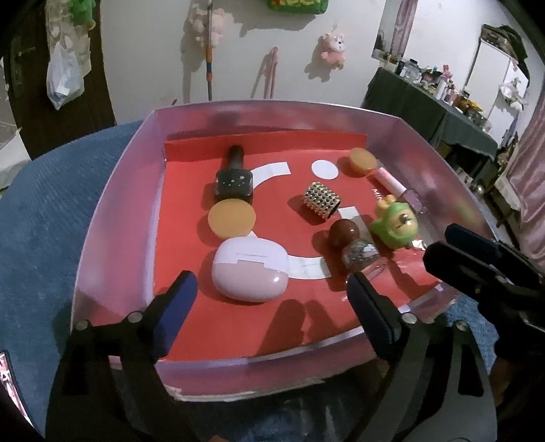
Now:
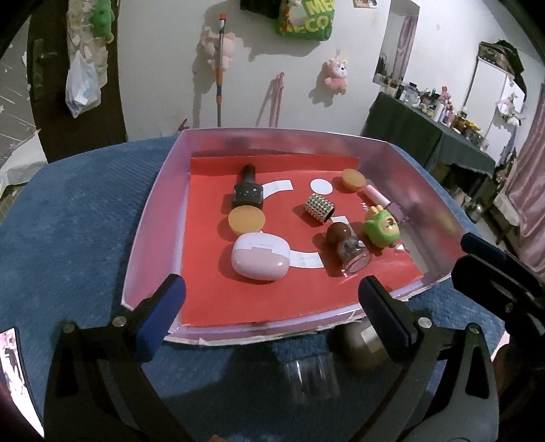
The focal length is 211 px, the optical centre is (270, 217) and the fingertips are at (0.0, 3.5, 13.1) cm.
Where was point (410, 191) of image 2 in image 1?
[425, 176]
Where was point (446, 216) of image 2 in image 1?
[466, 205]
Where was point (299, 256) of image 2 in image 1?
[299, 263]
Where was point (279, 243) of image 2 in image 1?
[273, 251]
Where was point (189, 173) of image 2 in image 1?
[164, 160]
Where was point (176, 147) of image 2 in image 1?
[144, 129]
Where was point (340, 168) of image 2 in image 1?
[347, 147]
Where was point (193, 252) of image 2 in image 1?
[167, 261]
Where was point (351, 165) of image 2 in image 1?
[358, 143]
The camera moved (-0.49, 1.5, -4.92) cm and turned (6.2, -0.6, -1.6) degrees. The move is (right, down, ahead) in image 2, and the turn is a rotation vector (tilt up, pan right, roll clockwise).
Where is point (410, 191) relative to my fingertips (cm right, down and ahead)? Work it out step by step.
In image 1: (425, 176)
Lens distortion: too large to triangulate
Estimated depth ≈ 25.6 cm
Right of the camera ≈ 20.4 cm
Down from the camera ≈ -3.7 cm
From the fingertips = (right, down, depth) − fingertips = (20.4, -3.7, 25.6) − (0.0, 3.5, 13.1) = (20.4, -7.2, 12.5) cm
Between the fingers? no
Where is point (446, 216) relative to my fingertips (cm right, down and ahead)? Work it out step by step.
In image 1: (466, 205)
Lens distortion: too large to triangulate
Estimated depth ≈ 19.3 cm
Right of the camera ≈ 21.8 cm
Down from the camera ≈ -0.1 cm
From the fingertips = (right, down, depth) − fingertips = (21.8, -0.1, 19.3) − (0.0, 3.5, 13.1) = (21.8, -3.6, 6.2) cm
Between the fingers? no
